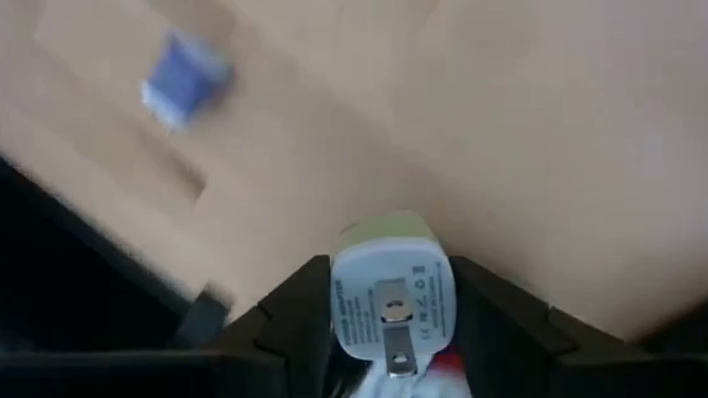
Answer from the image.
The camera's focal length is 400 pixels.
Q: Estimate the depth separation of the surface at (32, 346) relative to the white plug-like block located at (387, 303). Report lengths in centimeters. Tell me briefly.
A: 24.8 cm more distance.
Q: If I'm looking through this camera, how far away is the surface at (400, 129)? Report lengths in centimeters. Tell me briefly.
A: Looks like 21.2 cm.
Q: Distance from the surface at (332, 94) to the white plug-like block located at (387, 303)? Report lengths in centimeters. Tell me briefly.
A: Close to 14.1 cm.
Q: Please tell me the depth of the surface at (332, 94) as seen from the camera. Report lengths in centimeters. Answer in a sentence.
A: The depth is 21.2 cm.
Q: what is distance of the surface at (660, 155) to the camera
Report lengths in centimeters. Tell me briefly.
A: 18.9 cm or so.
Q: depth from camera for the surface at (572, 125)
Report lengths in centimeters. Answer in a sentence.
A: I'd estimate 19.3 cm.
